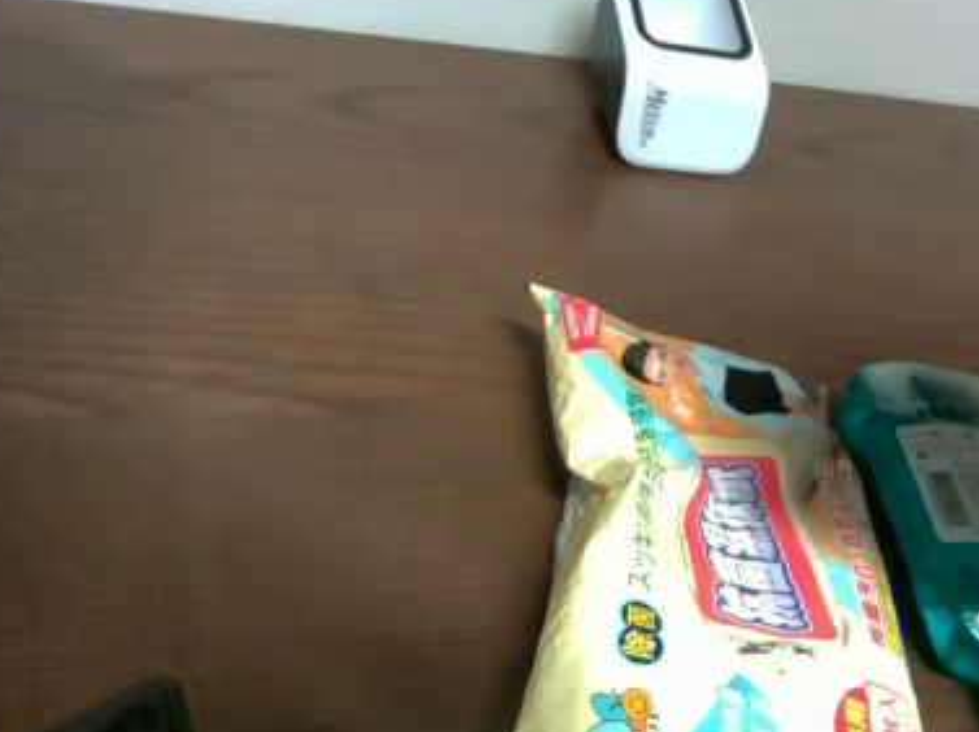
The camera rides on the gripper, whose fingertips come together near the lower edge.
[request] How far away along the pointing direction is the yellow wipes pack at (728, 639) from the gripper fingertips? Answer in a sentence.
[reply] Depth-wise, along the approach, the yellow wipes pack at (728, 639) lies in front of the fingers by 101 mm.
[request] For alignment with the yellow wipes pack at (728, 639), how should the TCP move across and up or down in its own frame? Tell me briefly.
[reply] Move 36 mm to the right and 72 mm down.
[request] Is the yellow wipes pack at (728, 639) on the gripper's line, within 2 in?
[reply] nope
